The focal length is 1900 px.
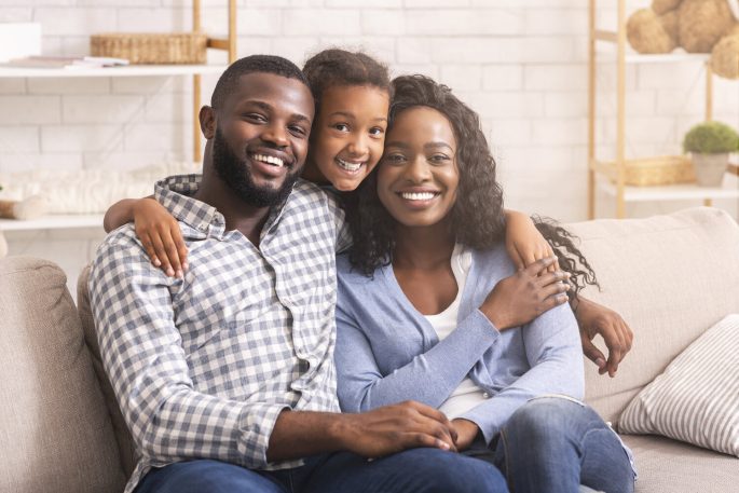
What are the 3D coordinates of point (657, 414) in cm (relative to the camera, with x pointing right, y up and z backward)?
(58, -34, -379)

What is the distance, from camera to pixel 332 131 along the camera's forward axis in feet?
11.4

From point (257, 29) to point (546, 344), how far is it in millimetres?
3385

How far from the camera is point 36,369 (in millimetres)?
3124

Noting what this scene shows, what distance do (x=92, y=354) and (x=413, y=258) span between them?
25.5 inches

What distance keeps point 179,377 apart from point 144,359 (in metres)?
0.07

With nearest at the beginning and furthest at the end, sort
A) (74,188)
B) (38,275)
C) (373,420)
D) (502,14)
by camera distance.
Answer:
(373,420) < (38,275) < (74,188) < (502,14)

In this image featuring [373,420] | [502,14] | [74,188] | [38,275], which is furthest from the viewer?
[502,14]

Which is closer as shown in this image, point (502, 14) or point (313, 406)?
point (313, 406)

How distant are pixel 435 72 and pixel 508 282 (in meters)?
3.46

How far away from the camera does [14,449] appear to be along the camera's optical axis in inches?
119

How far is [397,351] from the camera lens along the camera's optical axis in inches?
133

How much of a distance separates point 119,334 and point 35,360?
0.99ft

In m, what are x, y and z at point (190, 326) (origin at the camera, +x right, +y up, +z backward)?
(-0.29, -0.13, -3.06)

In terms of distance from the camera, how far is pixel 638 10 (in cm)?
658

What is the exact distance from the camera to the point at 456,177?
11.7 feet

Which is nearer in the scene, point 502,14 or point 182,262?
point 182,262

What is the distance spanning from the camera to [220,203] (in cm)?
329

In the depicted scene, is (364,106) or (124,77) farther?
(124,77)

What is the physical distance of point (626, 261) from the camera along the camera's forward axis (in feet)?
13.3

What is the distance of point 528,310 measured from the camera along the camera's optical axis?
336 cm

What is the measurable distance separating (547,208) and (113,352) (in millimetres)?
4379

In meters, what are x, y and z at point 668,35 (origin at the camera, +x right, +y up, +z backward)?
(1.01, 0.72, -6.43)
